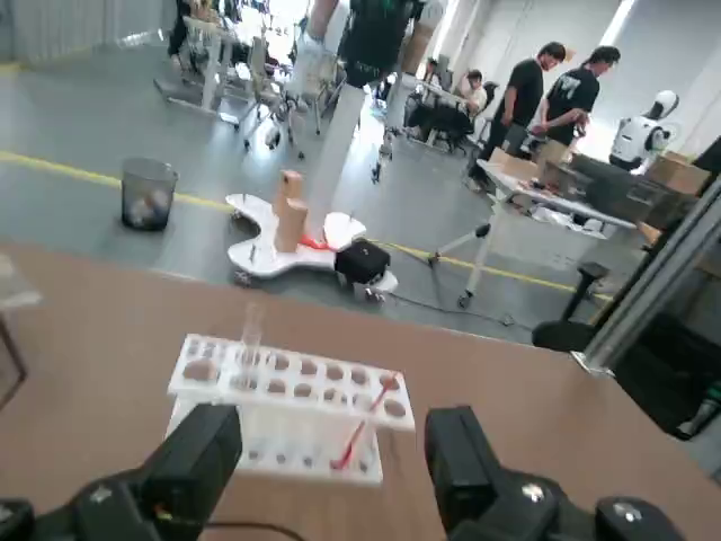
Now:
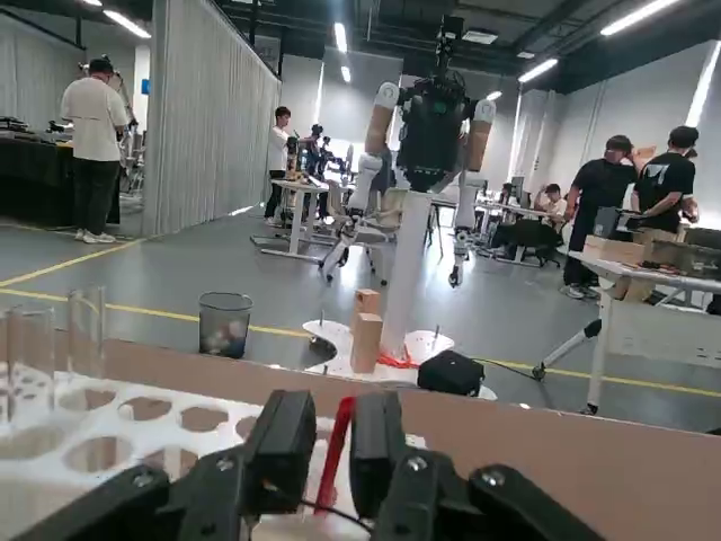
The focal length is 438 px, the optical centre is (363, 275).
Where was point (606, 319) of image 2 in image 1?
[494, 225]
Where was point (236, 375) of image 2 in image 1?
[254, 306]
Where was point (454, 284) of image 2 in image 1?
[375, 180]
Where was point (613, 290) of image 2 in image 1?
[505, 200]
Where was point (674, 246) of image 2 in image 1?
[559, 170]
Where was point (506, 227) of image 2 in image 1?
[424, 108]
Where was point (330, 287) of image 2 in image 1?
[248, 155]
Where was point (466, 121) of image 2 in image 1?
[411, 21]
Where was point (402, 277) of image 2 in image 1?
[329, 168]
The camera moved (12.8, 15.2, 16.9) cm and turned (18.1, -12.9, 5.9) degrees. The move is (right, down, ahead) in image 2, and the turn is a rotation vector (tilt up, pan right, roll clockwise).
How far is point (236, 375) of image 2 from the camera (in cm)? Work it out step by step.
Same point in image 1: (254, 306)
Lens distortion: small
Corrected for the turn = (254, 306) rotated by (-18.1, 12.9, -5.9) degrees = (362, 457)
Shift in x = 362 − 236 = 126 px
Pixels from centre = 362 − 363 = -1 px
Depth = (focal length × move right − pixels from centre × move ahead) ÷ shift = (438 × 12.8 − (-1) × 16.9) ÷ 126 = (5606.4 − (-16.9)) ÷ 126 = 5623.3 ÷ 126 = 44.6 cm
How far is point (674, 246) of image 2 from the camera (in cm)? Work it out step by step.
Same point in image 1: (559, 170)
Lens distortion: small
Corrected for the turn = (559, 170) rotated by (-18.1, 12.9, -5.9) degrees = (677, 279)
Shift in y = 279 − 246 = 33 px
Pixels from centre = 279 − 275 = 4 px
Depth = (focal length × move down − pixels from centre × move ahead) ÷ shift = (438 × 15.2 − 4 × 16.9) ÷ 33 = (6657.6 − 67.6) ÷ 33 = 6590 ÷ 33 = 199.7 cm
